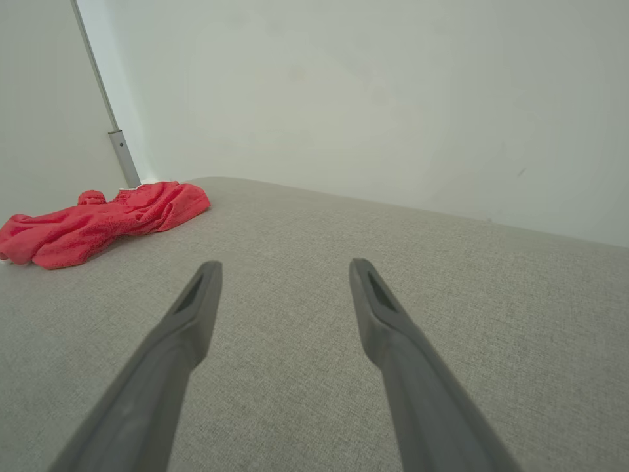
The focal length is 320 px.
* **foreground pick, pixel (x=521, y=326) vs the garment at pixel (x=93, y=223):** Pixel (x=521, y=326).
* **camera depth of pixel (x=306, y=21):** 601 millimetres.
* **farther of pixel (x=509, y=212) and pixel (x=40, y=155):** Pixel (x=40, y=155).
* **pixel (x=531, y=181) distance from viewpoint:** 491 millimetres.
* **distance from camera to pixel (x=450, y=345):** 194 millimetres.
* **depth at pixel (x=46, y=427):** 175 millimetres.
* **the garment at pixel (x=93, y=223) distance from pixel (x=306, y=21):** 512 millimetres.
